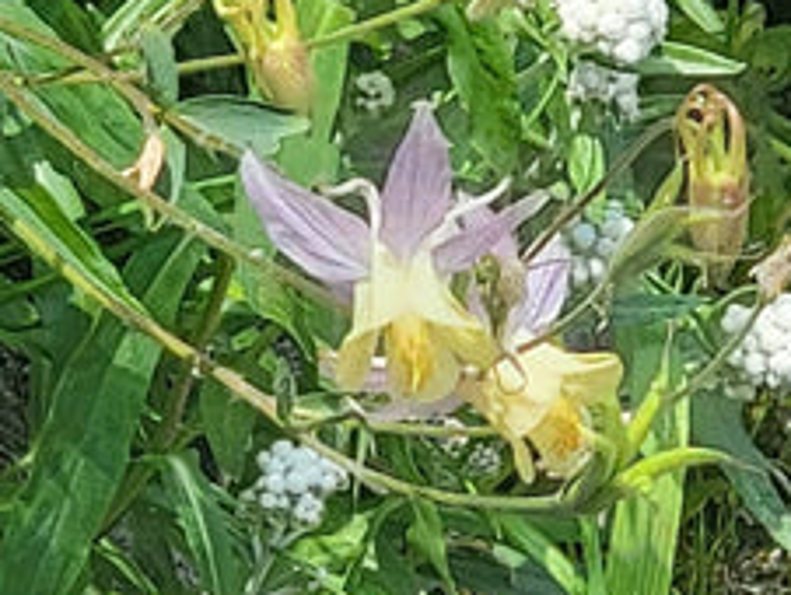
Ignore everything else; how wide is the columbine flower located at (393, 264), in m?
0.053 meters
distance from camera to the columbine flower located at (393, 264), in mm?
761 millimeters
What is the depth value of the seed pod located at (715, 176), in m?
0.826 meters
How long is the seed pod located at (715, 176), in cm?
3.7 centimeters
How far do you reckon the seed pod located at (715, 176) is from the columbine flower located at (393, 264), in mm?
91 millimeters
